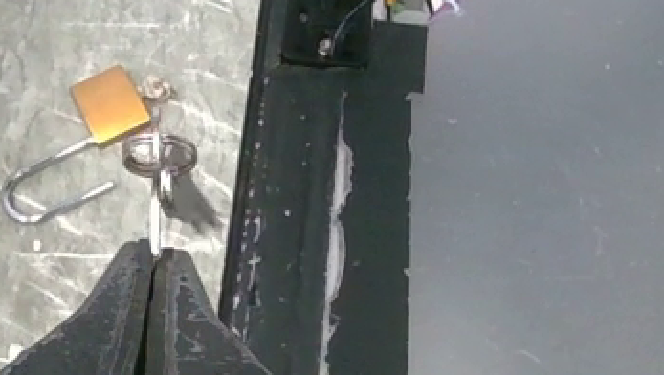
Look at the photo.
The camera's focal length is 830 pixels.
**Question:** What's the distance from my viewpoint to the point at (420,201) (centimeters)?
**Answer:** Roughly 60.8 centimeters from the viewpoint.

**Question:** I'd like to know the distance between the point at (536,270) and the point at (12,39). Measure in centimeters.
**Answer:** Looks like 43.9 centimeters.

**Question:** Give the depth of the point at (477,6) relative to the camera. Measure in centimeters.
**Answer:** About 69.9 centimeters.

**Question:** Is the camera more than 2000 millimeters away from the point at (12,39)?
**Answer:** No

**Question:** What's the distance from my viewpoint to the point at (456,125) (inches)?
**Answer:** Its depth is about 25.3 inches.

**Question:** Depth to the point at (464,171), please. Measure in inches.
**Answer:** 24.5 inches from the camera.

